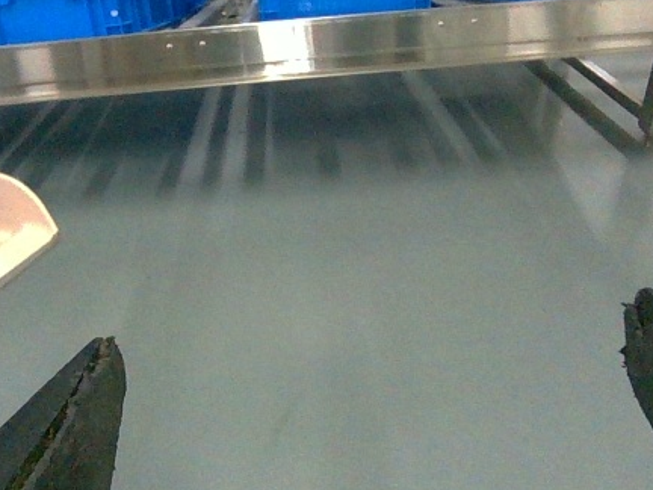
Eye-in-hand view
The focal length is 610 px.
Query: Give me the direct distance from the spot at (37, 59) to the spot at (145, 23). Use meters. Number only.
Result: 0.21
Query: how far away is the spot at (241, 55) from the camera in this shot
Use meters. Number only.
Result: 1.08
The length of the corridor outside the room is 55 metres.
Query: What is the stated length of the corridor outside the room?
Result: The stated length of the corridor is 55 metres.
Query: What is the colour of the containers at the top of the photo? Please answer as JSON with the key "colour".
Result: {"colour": "blue"}
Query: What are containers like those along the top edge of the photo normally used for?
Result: Such containers are normally used for storing and carrying items.
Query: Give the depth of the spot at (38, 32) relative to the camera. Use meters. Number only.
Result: 1.09
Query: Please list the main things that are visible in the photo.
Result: The photo shows blue containers, a shiny metal structure, a smooth grey floor-like surface, a pale curved object at the left edge, and dark gripper fingers at the sides.
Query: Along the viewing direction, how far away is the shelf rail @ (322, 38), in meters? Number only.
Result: 1.08
